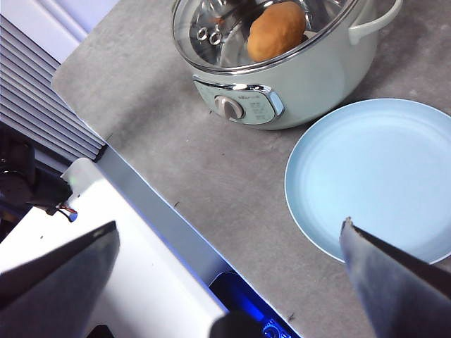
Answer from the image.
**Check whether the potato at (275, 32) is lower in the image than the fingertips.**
No

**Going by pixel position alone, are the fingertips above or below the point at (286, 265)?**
Above

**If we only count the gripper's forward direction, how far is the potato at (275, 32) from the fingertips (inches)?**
11.9 inches

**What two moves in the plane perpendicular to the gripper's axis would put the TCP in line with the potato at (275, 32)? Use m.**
Right 0.055 meters, up 0.086 meters

